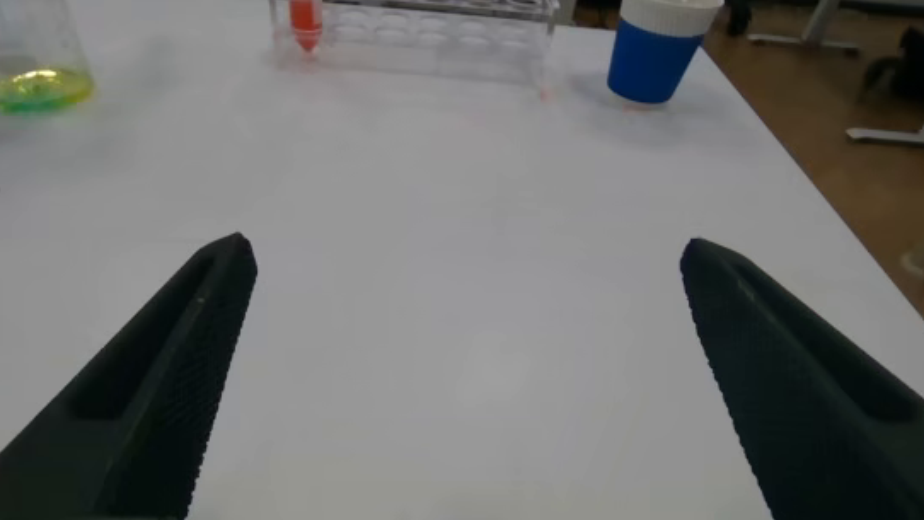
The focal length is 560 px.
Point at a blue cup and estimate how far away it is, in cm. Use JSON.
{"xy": [667, 9], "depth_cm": 41.9}
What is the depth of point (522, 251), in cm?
34.1
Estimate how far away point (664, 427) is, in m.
0.261
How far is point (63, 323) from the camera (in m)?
0.274
